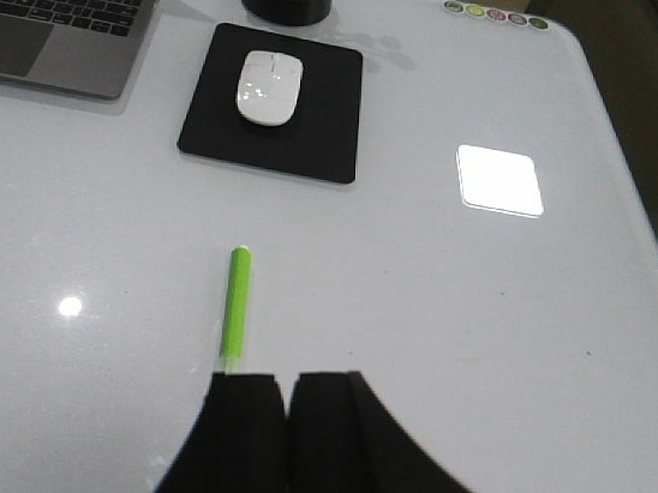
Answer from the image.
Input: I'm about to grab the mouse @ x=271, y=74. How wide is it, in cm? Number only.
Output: 5.8
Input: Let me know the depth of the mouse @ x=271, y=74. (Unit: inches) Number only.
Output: 22.6
